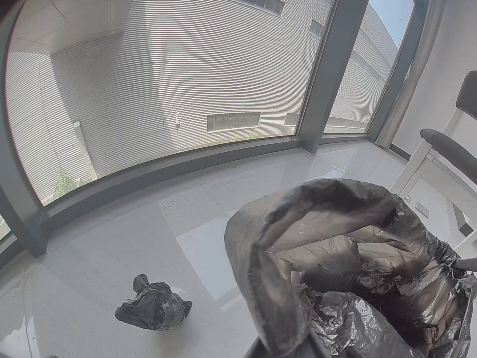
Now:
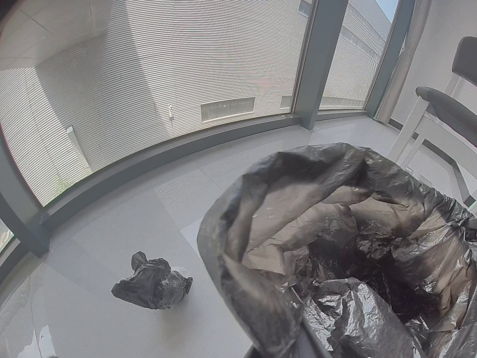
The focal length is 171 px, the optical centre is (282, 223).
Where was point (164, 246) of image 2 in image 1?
[164, 264]
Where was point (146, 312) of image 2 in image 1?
[144, 332]
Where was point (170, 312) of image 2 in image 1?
[168, 333]
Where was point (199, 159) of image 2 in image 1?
[203, 176]
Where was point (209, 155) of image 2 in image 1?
[213, 172]
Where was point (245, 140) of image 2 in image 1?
[250, 159]
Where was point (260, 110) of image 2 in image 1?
[264, 126]
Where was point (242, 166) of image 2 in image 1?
[243, 187]
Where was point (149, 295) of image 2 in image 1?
[150, 318]
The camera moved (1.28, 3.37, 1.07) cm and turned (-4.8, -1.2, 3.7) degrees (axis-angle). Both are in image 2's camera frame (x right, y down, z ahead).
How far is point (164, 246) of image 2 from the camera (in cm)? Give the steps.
Match in image 1: (164, 264)
Lens distortion: too large to triangulate
Estimated depth ~ 37.6 cm
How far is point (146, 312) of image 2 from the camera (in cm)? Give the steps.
Match in image 1: (144, 332)
Lens distortion: too large to triangulate
Estimated depth ~ 27.4 cm
